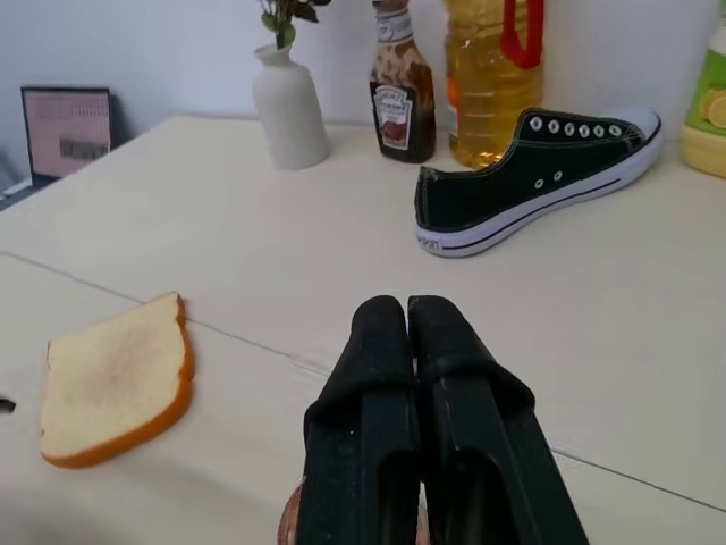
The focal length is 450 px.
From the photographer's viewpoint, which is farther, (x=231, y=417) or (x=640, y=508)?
(x=231, y=417)

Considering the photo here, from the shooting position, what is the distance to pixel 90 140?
36.90 inches

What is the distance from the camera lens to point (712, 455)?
0.23 m

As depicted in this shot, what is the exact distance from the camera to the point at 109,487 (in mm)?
277

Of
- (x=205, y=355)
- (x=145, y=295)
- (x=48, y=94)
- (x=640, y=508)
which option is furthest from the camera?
(x=48, y=94)

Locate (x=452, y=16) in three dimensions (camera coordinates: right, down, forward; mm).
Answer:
(93, -254, 436)

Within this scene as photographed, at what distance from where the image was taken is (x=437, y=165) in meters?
0.53

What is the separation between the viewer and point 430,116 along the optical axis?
0.50 meters

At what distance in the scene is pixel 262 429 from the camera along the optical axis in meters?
0.29

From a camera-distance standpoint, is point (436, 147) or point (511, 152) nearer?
point (511, 152)

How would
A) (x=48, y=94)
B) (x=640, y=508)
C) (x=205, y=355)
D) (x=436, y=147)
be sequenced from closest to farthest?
(x=640, y=508) → (x=205, y=355) → (x=436, y=147) → (x=48, y=94)

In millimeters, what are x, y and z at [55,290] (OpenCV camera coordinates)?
(-319, 18, 460)

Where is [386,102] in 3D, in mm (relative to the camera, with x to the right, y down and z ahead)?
(32, -196, 508)

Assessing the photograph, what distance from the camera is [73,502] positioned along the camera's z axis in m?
0.27

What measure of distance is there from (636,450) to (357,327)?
9.26 inches

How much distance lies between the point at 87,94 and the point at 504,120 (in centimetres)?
87.1

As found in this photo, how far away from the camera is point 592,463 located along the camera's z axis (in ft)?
0.79

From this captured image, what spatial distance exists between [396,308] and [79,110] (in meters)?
1.10

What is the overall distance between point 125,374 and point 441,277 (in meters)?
0.26

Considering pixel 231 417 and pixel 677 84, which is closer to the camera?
pixel 231 417

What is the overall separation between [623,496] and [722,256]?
231 mm

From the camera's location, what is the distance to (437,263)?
0.39m

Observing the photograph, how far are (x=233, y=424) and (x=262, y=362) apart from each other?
0.172ft
